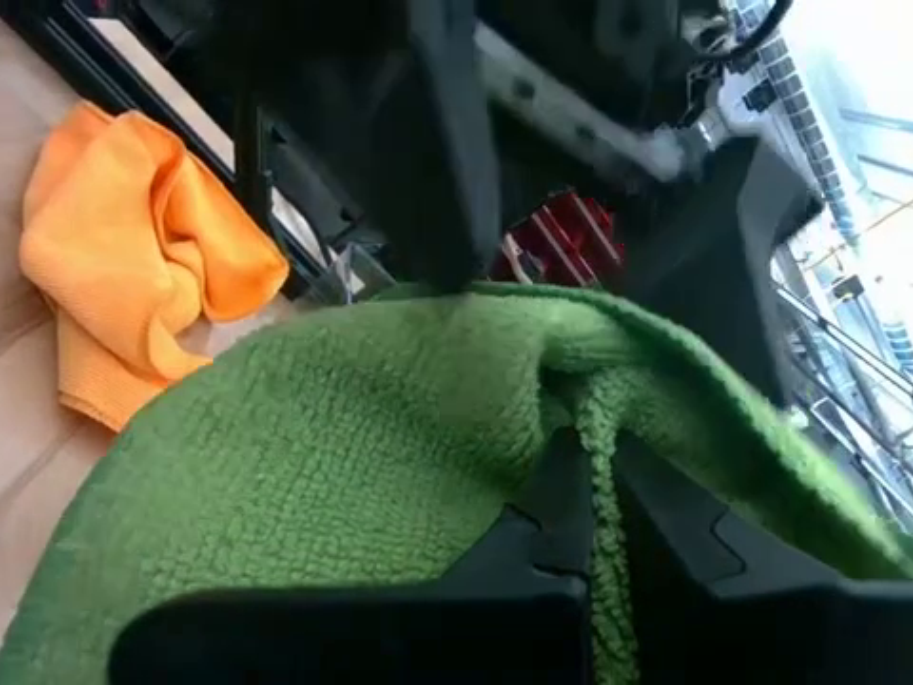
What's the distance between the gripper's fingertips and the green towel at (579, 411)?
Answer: 1.1 centimetres
